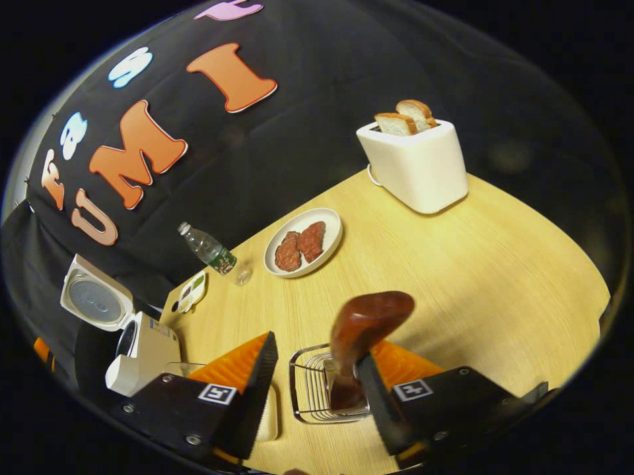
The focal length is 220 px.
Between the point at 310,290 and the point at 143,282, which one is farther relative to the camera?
the point at 143,282

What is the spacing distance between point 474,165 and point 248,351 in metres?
0.877

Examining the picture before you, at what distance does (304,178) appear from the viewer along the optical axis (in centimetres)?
65.1

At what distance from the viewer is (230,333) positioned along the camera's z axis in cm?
40.0

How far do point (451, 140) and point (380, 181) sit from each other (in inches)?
9.15

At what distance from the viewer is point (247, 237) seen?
748mm

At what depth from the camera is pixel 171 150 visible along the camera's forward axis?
49.0cm

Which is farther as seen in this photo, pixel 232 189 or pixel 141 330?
pixel 232 189

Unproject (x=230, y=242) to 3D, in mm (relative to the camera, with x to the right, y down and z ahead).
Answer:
(-321, 20, 746)

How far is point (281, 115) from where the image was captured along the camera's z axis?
0.512m

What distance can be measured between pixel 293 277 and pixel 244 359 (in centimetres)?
32.7

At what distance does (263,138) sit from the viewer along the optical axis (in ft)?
1.797

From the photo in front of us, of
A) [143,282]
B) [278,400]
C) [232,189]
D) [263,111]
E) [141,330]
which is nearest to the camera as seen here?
[278,400]

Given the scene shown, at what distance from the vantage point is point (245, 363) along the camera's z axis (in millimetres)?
91

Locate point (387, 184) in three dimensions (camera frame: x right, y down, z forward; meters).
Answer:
(0.155, -0.133, 0.436)

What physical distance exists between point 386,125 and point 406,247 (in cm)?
24.9

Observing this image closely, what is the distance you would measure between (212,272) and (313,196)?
1.554 ft

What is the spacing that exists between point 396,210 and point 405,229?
70 millimetres

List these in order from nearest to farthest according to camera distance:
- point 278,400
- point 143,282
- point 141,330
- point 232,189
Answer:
point 278,400 < point 141,330 < point 232,189 < point 143,282

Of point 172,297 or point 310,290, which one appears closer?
point 310,290

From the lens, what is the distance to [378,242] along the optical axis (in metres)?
0.378

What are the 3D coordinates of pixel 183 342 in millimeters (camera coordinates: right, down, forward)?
(-399, 357, 467)

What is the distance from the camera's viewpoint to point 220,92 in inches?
16.61
